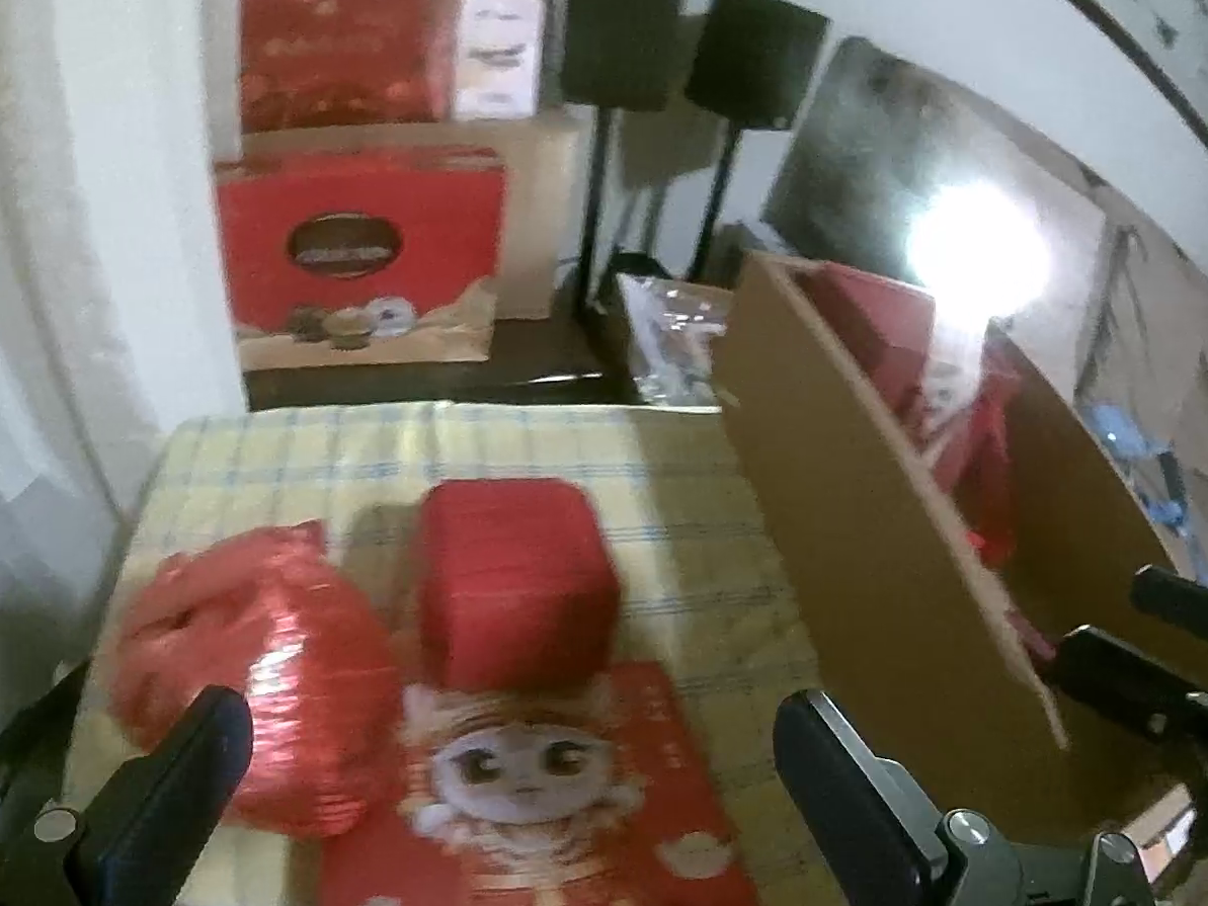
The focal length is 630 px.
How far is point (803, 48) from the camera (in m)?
0.658
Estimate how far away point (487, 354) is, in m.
0.721
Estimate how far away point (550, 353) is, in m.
0.750
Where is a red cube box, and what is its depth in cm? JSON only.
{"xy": [517, 582], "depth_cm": 22.9}
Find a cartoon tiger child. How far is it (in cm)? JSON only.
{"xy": [558, 886], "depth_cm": 19.2}
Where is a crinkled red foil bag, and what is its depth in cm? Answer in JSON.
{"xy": [274, 663], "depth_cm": 16.7}
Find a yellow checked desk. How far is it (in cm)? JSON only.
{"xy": [274, 471], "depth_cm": 34.0}
